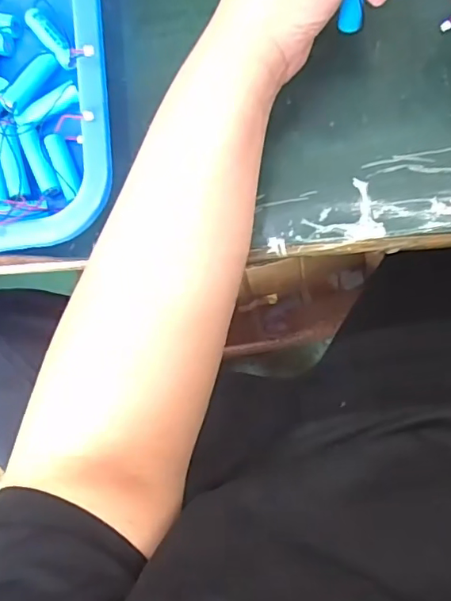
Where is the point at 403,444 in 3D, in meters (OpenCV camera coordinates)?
(0.122, 0.099, 0.355)

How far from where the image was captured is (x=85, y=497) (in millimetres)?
283

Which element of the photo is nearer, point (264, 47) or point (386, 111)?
point (264, 47)

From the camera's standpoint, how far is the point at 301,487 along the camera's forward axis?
32.2 cm

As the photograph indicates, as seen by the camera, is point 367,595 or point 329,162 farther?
point 329,162

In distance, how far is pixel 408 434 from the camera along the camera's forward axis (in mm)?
365

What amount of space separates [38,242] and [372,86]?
241mm

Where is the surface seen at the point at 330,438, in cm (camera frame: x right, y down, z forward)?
(7.7, 10.0, 37.4)

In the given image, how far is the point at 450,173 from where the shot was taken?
33.4 centimetres

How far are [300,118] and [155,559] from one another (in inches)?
11.10

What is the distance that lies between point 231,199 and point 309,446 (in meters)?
0.183

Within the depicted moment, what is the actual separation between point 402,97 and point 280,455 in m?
0.252

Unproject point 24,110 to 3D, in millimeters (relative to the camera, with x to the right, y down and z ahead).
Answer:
(-138, -131, 365)

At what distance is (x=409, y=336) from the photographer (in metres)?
0.488

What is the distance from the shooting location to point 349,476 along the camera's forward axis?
13.03 inches

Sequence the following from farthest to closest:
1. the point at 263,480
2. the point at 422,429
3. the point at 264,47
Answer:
the point at 422,429 → the point at 263,480 → the point at 264,47

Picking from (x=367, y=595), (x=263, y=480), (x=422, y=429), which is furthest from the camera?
(x=422, y=429)

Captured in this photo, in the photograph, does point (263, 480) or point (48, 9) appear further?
point (48, 9)

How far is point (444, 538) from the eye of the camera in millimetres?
265

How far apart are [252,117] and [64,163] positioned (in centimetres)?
14.7

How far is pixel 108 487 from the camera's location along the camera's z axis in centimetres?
28.7

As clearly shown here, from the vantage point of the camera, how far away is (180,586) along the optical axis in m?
0.239

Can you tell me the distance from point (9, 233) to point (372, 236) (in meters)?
0.236
